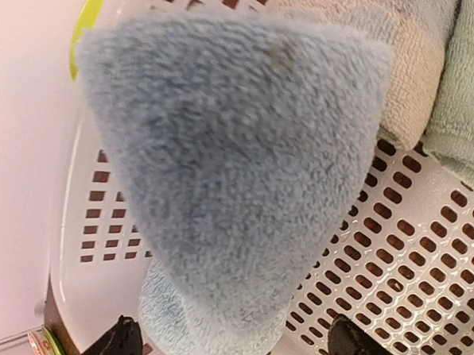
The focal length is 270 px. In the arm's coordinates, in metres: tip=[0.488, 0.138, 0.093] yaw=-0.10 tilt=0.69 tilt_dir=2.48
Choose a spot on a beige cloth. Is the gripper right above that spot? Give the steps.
Beige cloth: pixel (417, 27)
Spot straight below the gripper: (307, 269)
Gap right in the image ≈ 0.064 m
Gap up in the image ≈ 0.109 m
Image right, in the arm's axes = (cos(yaw), sin(yaw)) = (cos(-0.10), sin(-0.10)) = (0.995, -0.100)
Image up, in the arm's axes = (-sin(yaw), cos(yaw)) = (0.100, 0.995)
Move = gap right × image right + gap up × image up = 0.064 × (0.995, -0.100) + 0.109 × (0.100, 0.995) = (0.075, 0.102) m
New position = tip + move = (0.488, 0.138) + (0.075, 0.102) = (0.563, 0.240) m
Distance to move = √(0.075² + 0.102²) = 0.127 m
Lined up (within 0.02 m)? 0.127 ≥ 0.02, so no
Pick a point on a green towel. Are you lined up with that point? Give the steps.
Green towel: pixel (452, 136)
Spot straight below the gripper: (307, 269)
Gap right in the image ≈ 0.073 m
Gap up in the image ≈ 0.072 m
Image right, in the arm's axes = (cos(yaw), sin(yaw)) = (cos(-0.10), sin(-0.10)) = (0.995, -0.100)
Image up, in the arm's axes = (-sin(yaw), cos(yaw)) = (0.100, 0.995)
Move = gap right × image right + gap up × image up = 0.073 × (0.995, -0.100) + 0.072 × (0.100, 0.995) = (0.080, 0.064) m
New position = tip + move = (0.488, 0.138) + (0.080, 0.064) = (0.568, 0.202) m
Distance to move = √(0.080² + 0.064²) = 0.102 m
Lined up (within 0.02 m)? 0.102 ≥ 0.02, so no
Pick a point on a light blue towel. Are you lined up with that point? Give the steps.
Light blue towel: pixel (238, 121)
Spot straight below the gripper: (307, 269)
Gap right in the image ≈ 0.021 m (measured parallel to the ground, though from here the point appears left of the landing spot)
Gap up in the image ≈ 0.070 m
Image right, in the arm's axes = (cos(yaw), sin(yaw)) = (cos(-0.10), sin(-0.10)) = (0.995, -0.100)
Image up, in the arm's axes = (-sin(yaw), cos(yaw)) = (0.100, 0.995)
Move = gap right × image right + gap up × image up = 0.021 × (0.995, -0.100) + 0.070 × (0.100, 0.995) = (0.028, 0.068) m
New position = tip + move = (0.488, 0.138) + (0.028, 0.068) = (0.516, 0.206) m
Distance to move = √(0.028² + 0.068²) = 0.074 m
Lined up (within 0.02 m)? 0.074 ≥ 0.02, so no
